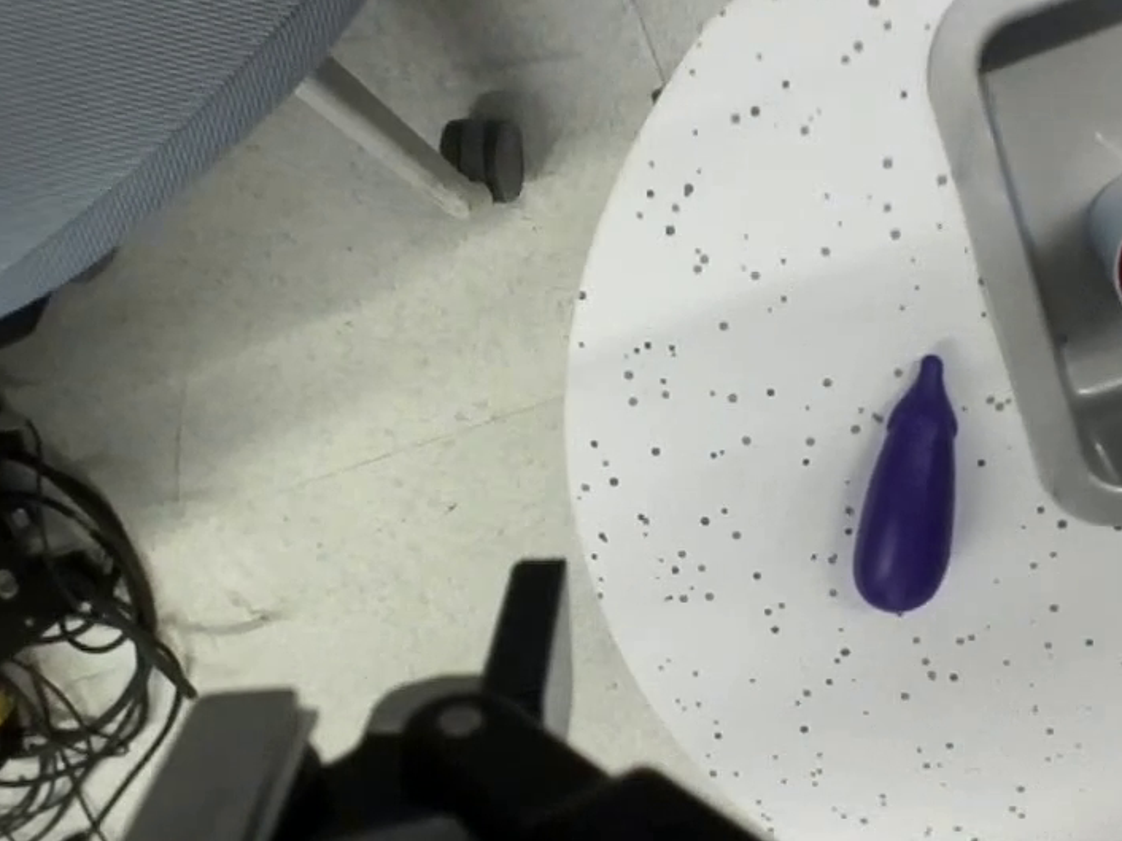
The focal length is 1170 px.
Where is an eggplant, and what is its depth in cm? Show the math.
Pixel: (908, 509)
Edge pixels: (887, 612), (943, 375)
Span in pixels = √((943 − 887)² + (612 − 375)²) = 244 px
True span ≈ 8.0 cm
Distance from the camera = focal length × true span ÷ span in pixels = 1170 × 8.0 ÷ 244 = 38.4 cm
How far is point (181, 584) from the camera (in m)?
1.09
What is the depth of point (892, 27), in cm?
35.2
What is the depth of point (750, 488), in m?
0.42
